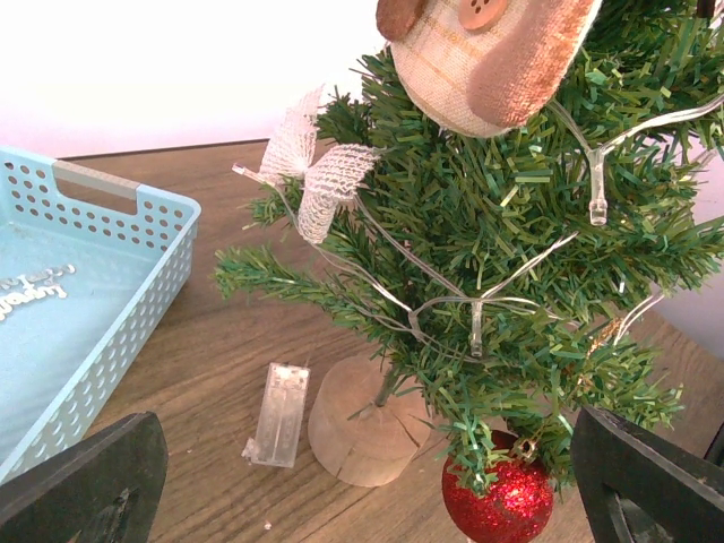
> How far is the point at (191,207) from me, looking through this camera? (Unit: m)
Maybe 0.412 m.
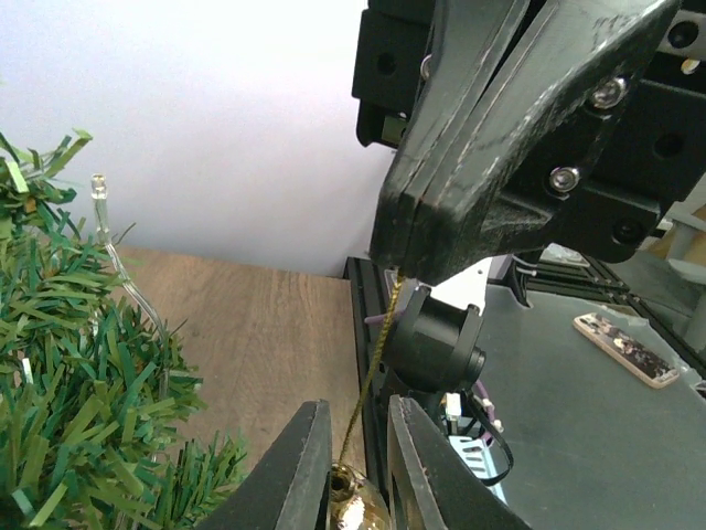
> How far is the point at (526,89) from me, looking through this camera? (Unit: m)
Maybe 0.070 m.
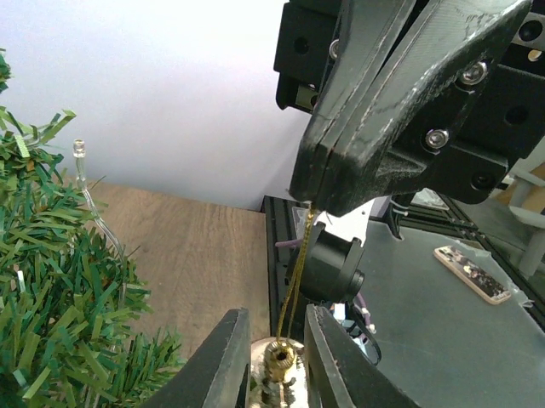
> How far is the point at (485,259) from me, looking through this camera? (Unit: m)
Maybe 0.749 m.
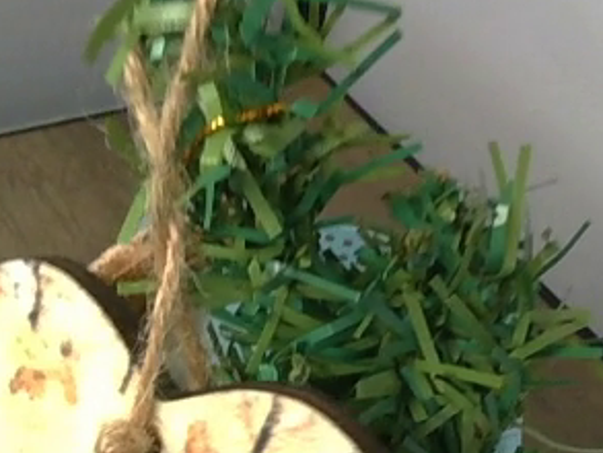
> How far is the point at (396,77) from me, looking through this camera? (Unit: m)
Maybe 0.890 m.
